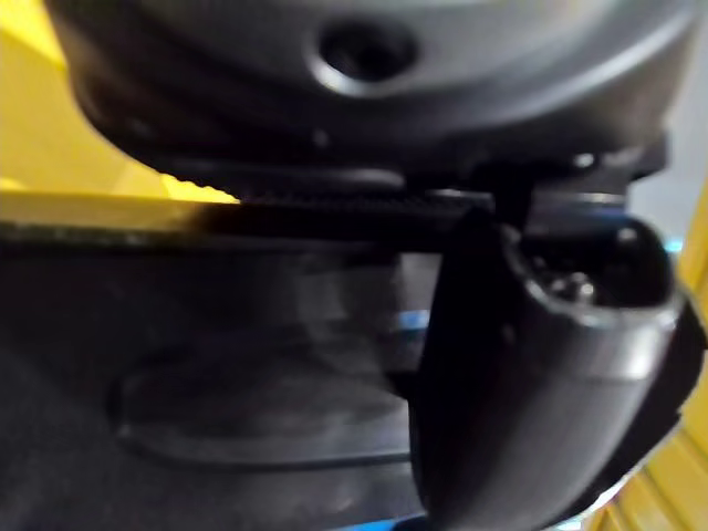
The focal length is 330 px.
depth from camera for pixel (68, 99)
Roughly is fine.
15 cm
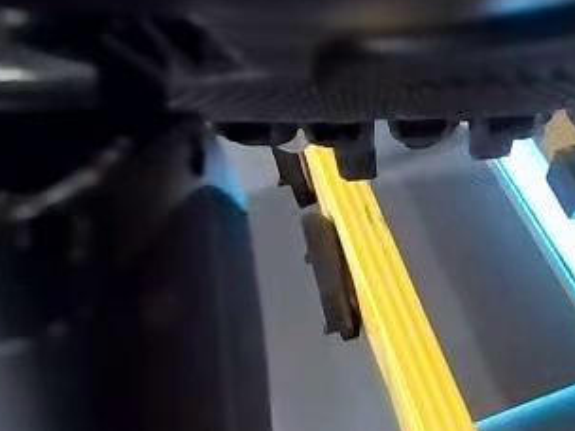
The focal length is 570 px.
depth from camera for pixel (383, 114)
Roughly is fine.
8 cm
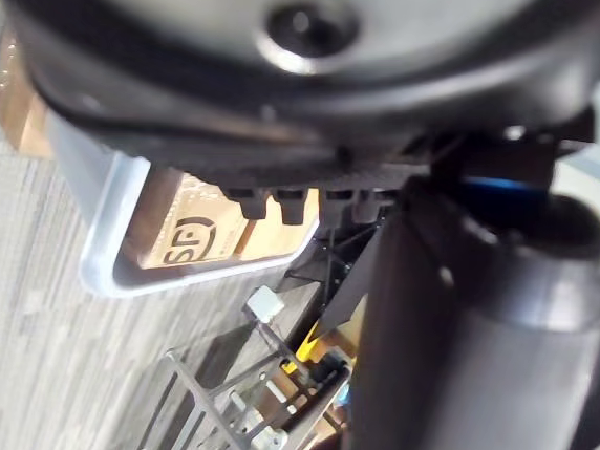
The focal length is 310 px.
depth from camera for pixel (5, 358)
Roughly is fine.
106 cm
